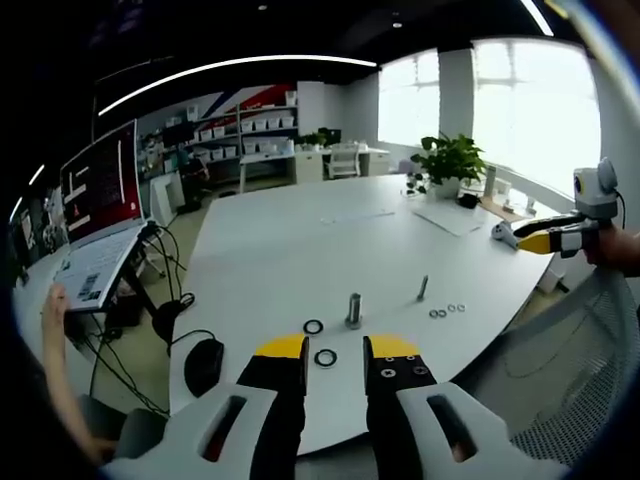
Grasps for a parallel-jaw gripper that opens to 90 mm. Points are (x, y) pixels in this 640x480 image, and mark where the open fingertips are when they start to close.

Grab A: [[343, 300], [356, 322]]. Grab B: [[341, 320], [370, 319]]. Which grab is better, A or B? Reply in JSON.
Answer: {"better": "A", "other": "misses"}

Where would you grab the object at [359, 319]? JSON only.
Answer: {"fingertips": [[335, 307], [374, 309]]}

